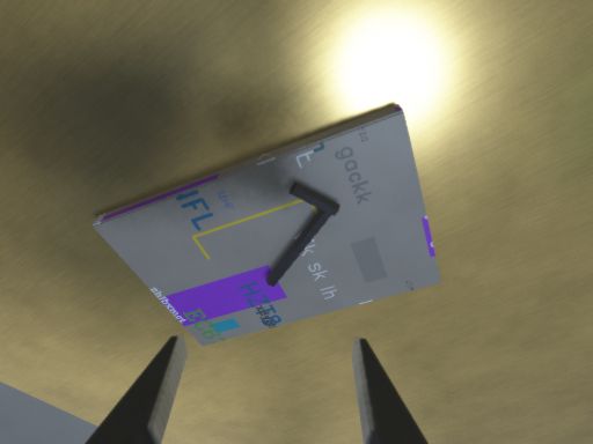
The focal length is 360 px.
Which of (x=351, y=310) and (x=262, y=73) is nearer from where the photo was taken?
(x=262, y=73)

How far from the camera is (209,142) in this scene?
178 millimetres

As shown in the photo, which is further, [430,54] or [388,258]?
[388,258]

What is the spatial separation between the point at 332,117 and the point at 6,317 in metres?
0.265

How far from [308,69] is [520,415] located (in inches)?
15.15

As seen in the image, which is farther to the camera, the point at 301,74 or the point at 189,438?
the point at 189,438

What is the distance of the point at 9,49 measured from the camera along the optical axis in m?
0.152

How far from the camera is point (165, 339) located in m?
0.270

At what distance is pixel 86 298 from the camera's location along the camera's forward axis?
0.243 meters

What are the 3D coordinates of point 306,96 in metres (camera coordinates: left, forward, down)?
(-0.005, 0.166, -0.058)

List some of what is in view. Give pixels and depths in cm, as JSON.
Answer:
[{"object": "hex key", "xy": [307, 232], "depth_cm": 19.2}, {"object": "book", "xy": [257, 221], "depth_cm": 19.5}]

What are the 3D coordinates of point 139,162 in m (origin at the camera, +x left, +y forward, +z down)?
(0.081, 0.184, -0.031)

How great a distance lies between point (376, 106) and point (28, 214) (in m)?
0.199

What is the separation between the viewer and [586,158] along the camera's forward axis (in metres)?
0.187

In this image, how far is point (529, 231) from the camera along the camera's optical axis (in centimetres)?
21.5

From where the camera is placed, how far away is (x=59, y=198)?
19.6 cm

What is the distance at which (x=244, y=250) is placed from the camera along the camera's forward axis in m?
0.207

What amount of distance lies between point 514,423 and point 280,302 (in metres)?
0.302
